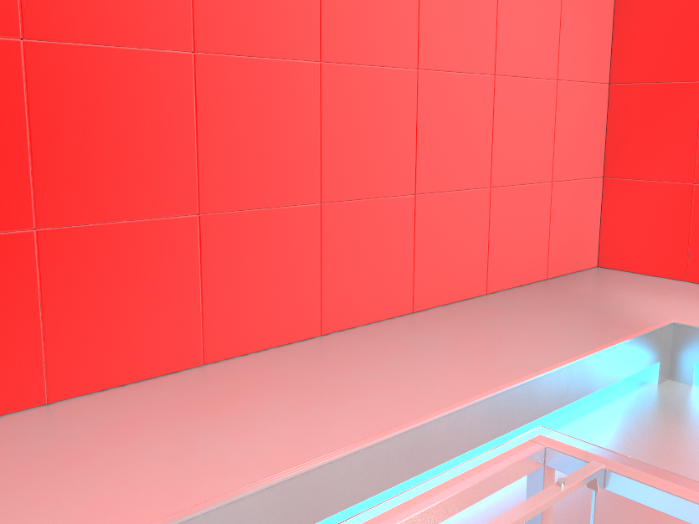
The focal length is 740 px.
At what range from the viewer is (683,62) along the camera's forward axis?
11.8ft

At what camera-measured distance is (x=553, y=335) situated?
281cm

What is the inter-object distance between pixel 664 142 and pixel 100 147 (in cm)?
283

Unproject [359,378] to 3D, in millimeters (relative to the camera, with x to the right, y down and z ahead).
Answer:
(32, 367, 2344)

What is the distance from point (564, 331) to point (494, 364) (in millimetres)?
517

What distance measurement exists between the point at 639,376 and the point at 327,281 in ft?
4.48

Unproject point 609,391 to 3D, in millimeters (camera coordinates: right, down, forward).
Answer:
(1033, 513, 2919)

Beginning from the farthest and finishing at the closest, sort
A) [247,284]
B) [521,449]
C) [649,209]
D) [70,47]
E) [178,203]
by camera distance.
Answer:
1. [649,209]
2. [247,284]
3. [178,203]
4. [70,47]
5. [521,449]

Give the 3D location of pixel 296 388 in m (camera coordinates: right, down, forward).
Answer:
(-0.16, 0.38, 2.26)

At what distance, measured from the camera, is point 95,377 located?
2224mm

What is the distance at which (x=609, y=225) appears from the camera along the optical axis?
4.02 m

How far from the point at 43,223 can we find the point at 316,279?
3.29ft

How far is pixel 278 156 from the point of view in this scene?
2.54 metres

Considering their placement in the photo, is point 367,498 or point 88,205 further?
point 88,205

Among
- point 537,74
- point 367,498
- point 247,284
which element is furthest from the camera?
point 537,74

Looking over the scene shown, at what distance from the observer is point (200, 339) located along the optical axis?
245 centimetres

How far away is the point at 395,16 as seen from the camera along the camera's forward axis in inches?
111

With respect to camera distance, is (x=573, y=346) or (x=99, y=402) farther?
(x=573, y=346)

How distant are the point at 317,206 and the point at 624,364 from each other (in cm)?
129

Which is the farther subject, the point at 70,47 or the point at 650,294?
the point at 650,294

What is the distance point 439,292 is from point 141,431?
62.7 inches

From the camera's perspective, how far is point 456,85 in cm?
310

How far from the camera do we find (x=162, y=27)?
220 cm
